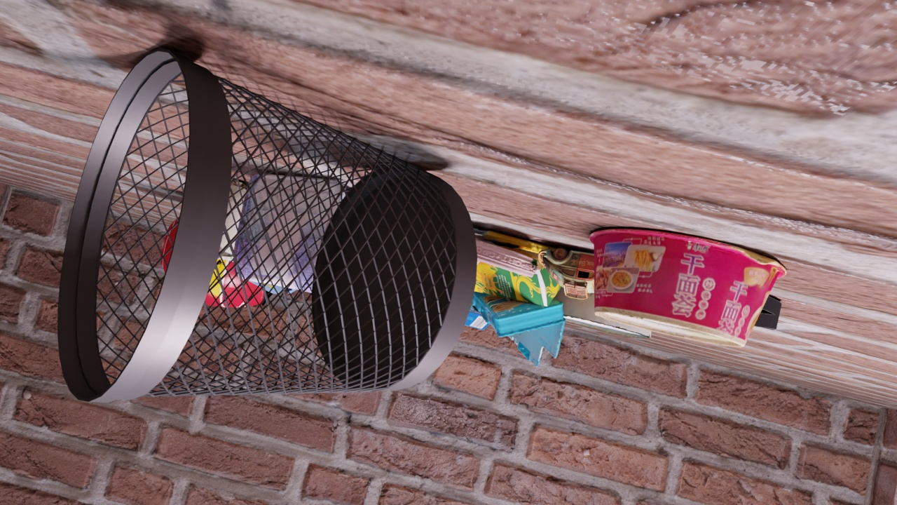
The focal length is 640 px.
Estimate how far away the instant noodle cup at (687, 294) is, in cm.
61.0
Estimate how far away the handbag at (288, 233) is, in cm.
73.7
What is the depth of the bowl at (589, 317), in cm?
92.0
